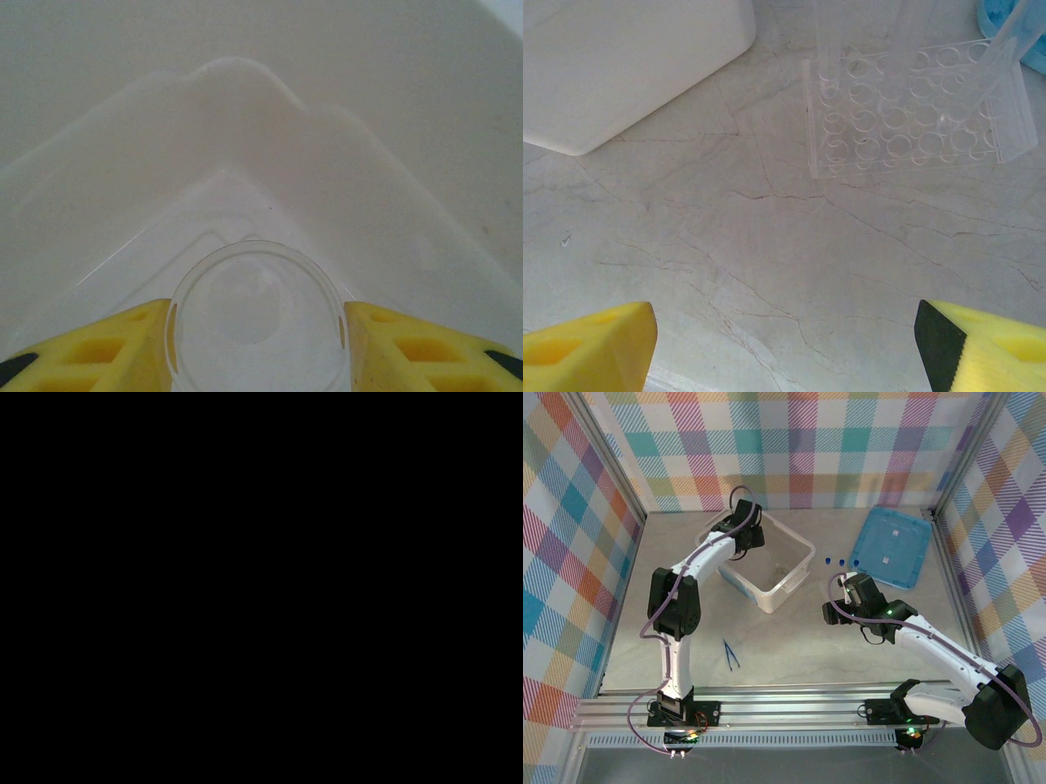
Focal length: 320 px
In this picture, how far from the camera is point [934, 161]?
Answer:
Estimated at 224 mm.
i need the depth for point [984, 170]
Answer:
Roughly 218 mm from the viewpoint.
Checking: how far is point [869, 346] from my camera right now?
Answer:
About 206 mm from the camera.
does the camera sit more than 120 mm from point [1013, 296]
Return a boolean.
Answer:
True
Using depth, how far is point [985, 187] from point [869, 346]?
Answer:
Around 131 mm.
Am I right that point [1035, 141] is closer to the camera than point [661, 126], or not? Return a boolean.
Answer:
True
